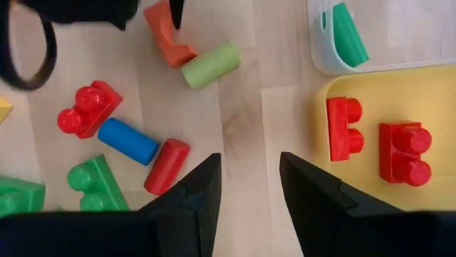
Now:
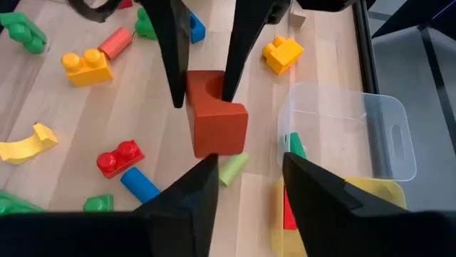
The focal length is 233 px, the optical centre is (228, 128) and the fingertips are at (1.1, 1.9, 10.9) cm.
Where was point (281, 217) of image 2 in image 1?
[325, 147]
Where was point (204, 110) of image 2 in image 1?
out of view
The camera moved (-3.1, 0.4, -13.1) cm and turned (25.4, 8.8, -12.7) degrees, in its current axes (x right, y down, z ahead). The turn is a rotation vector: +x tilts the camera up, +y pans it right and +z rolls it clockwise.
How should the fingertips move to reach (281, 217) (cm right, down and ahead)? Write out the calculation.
In image 1: (325, 147)
Lens distortion: small
Without the rotation = (325, 147) rotated by (-25.4, -8.8, 12.7) degrees = (278, 279)
Shift in y = 279 - 217 = 62 px
Pixels from centre = 279 - 128 = 151 px
Depth = (focal length * move down - pixels from centre * move ahead) / shift = (233 * 0.4 - 151 * (-13.1)) / 62 = (93.2 - (-1978.1)) / 62 = 2071.3 / 62 = 33.4 cm
Right of the camera = (x - centre x) * depth / focal length = (281 - 228) * 33.4 / 233 = 7.6 cm
Down from the camera = (y - centre y) * depth / focal length = (217 - 128) * 33.4 / 233 = 12.8 cm
Offset = (right, down, depth) - fingertips = (7.6, 12.8, 33.4) - (1.1, 1.9, 10.9) = (6.5, 10.9, 22.5) cm
Is that point where the fingertips would close? no
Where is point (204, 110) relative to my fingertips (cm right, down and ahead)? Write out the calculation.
In image 1: out of view, so can't triangulate
Depth ≈ 12.5 cm
Right of the camera = (x - centre x) * depth / focal length = (204 - 228) * 12.5 / 233 = -1.3 cm
Down from the camera = (y - centre y) * depth / focal length = (110 - 128) * 12.5 / 233 = -1.0 cm
Offset = (right, down, depth) - fingertips = (-1.3, -1.0, 12.5) - (1.1, 1.9, 10.9) = (-2.4, -2.9, 1.6) cm
Is that point where the fingertips would close? no
